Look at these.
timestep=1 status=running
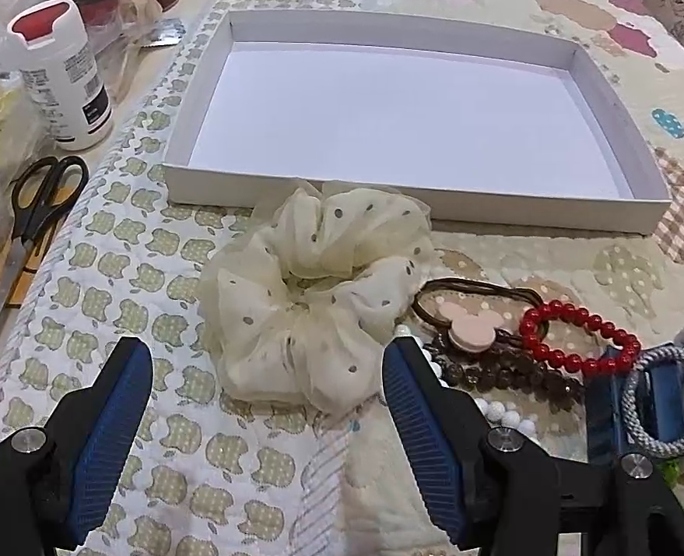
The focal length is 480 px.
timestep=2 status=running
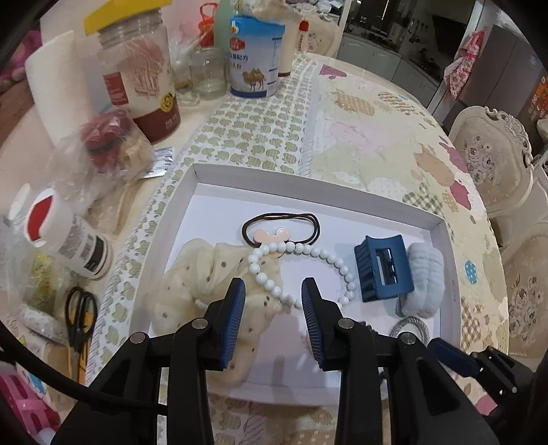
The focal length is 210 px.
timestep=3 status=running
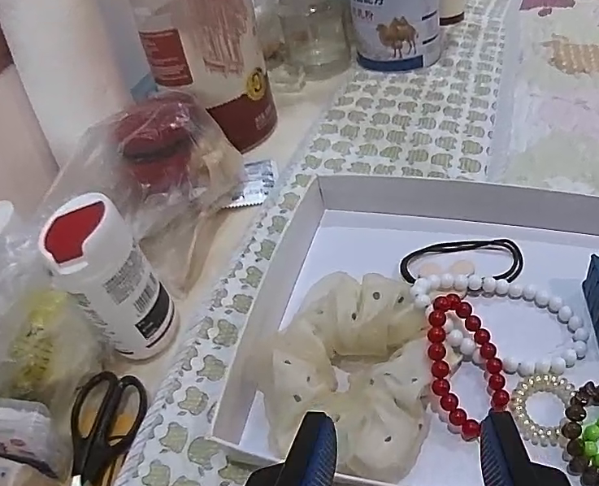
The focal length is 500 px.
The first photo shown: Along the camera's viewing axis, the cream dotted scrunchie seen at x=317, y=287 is 24 cm out.
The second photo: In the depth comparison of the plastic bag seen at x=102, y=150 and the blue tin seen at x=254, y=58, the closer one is the plastic bag.
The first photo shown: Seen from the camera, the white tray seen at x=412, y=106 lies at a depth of 35 cm.
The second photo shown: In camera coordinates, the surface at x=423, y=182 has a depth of 30 cm.
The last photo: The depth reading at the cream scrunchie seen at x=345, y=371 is 26 cm.
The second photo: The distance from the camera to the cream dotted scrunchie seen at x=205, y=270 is 16 cm.
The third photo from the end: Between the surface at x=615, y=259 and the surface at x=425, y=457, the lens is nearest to the surface at x=425, y=457.
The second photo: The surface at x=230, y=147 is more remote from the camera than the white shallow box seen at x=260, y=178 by 5 cm.
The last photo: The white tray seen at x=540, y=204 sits 32 cm from the camera.
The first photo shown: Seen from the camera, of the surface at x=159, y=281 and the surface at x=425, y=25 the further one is the surface at x=425, y=25.
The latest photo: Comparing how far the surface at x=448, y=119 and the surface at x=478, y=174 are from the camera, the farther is the surface at x=448, y=119.
